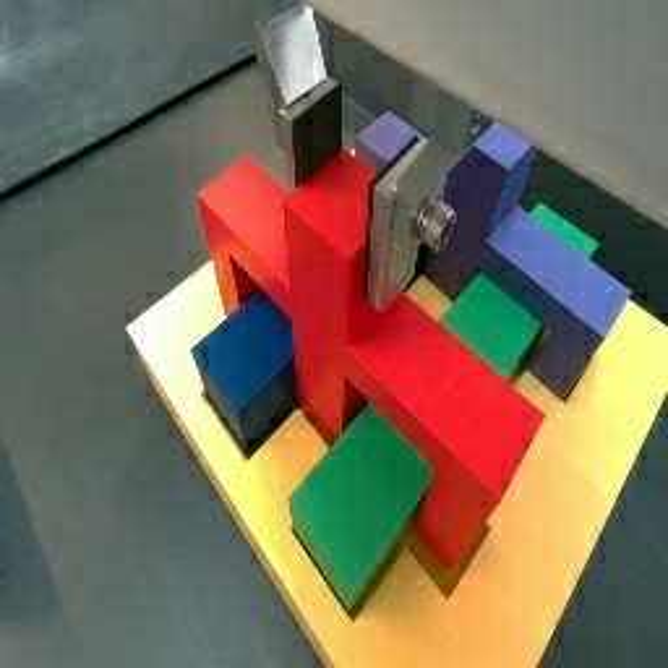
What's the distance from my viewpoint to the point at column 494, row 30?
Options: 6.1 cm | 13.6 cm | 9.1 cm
6.1 cm
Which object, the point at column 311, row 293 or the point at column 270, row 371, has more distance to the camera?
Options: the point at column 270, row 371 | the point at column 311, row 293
the point at column 270, row 371
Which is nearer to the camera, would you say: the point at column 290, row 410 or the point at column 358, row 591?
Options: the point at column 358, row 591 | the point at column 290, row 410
the point at column 358, row 591
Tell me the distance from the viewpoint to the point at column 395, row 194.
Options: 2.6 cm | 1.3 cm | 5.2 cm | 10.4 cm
10.4 cm
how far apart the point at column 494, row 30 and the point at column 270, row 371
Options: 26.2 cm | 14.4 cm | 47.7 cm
14.4 cm
